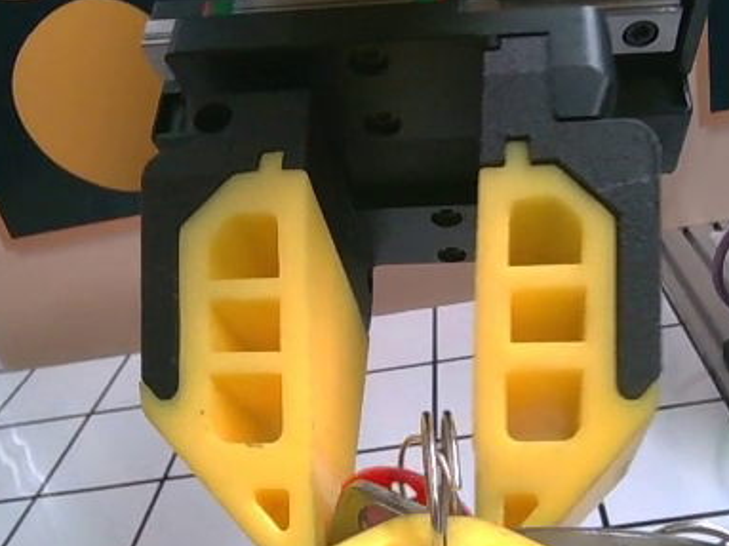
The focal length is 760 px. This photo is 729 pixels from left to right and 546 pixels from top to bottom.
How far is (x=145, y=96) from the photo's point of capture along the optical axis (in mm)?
723

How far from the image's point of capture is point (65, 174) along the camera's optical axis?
764 mm

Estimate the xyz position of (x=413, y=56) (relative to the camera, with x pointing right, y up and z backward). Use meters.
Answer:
(0.008, 0.035, -0.121)

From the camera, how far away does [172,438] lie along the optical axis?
0.111 m

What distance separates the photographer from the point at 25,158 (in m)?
0.760

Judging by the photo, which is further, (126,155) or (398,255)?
(126,155)

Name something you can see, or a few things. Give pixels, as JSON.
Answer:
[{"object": "keyring", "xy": [438, 459]}, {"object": "red-headed key", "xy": [396, 491]}]

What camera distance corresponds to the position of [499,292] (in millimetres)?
106

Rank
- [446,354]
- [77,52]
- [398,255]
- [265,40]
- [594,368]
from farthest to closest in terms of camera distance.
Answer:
[77,52], [446,354], [398,255], [265,40], [594,368]

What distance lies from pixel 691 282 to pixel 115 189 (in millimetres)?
552

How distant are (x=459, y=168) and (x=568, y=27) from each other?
3.8 cm

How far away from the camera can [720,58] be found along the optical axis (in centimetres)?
64.7

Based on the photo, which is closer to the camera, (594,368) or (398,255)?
(594,368)

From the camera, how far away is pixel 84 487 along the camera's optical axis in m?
0.572

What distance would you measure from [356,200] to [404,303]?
0.585 m

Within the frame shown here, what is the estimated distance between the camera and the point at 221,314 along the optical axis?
0.115 m

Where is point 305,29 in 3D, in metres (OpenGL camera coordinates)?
(-0.009, 0.039, -0.123)
